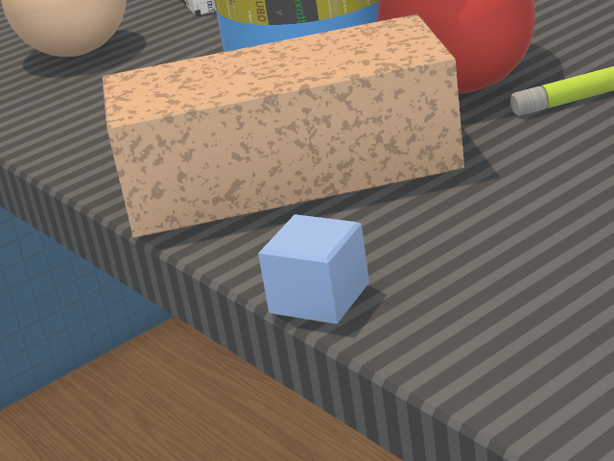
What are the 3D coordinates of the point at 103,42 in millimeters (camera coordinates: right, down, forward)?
(-110, -102, 659)

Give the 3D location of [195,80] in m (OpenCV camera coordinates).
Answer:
(-0.044, -0.059, 0.481)

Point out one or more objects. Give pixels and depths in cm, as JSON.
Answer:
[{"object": "box", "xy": [283, 123], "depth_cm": 46.5}]

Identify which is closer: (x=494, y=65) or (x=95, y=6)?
(x=494, y=65)

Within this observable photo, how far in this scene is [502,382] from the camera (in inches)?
14.37

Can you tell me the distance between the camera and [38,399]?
159.6 centimetres

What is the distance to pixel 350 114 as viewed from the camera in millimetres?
468

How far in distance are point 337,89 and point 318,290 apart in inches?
3.82

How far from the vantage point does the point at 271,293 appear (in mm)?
409

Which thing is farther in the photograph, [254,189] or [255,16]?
[255,16]

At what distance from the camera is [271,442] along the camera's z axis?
145.2cm

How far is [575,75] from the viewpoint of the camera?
55.4 centimetres

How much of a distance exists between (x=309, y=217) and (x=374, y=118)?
0.071 meters

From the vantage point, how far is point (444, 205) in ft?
1.526

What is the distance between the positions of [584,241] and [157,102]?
16.8 cm

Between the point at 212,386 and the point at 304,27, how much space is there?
41.99 inches

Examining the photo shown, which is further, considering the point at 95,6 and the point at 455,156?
the point at 95,6

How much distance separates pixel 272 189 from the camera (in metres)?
0.477
